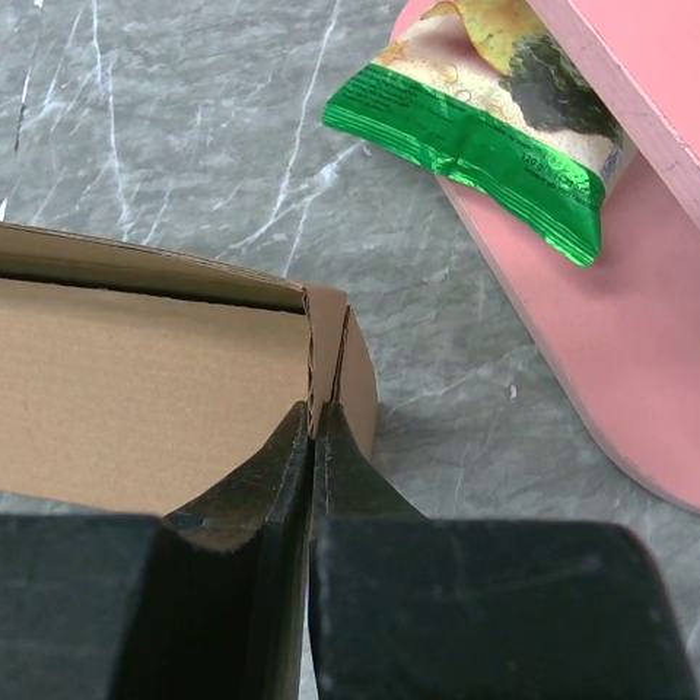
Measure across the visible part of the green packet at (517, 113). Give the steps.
Real size ≈ 14.1 cm
Opposite edges: (392, 44), (621, 171)
Size in the image = √((621 − 392)² + (171 − 44)²) = 262 px
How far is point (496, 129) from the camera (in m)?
0.283
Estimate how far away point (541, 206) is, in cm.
28.6
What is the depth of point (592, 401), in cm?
30.1
